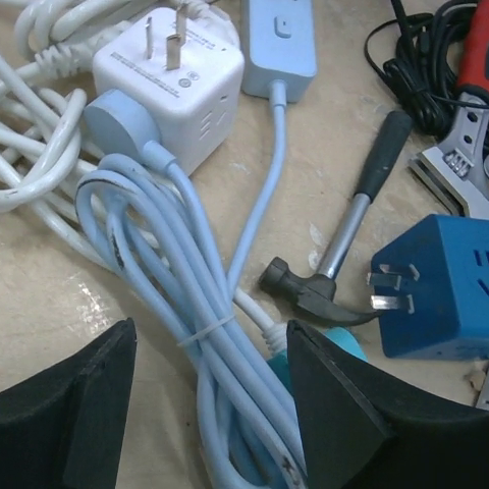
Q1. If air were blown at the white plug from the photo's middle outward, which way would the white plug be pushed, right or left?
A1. left

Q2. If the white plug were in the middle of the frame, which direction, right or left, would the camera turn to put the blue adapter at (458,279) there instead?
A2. right

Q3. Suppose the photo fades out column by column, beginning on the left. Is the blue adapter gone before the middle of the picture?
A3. no

